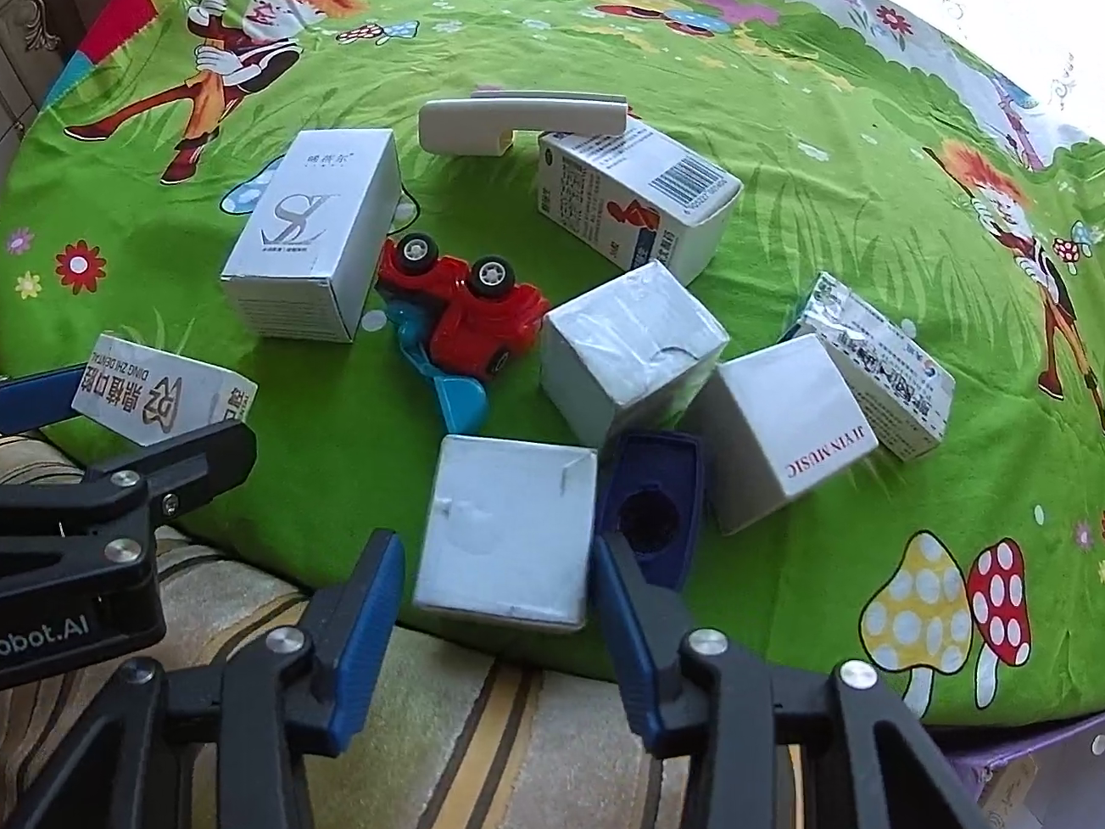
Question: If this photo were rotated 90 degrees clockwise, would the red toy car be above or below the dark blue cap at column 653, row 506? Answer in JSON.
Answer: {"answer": "above"}

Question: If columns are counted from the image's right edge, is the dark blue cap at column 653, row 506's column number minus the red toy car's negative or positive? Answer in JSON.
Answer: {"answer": "negative"}

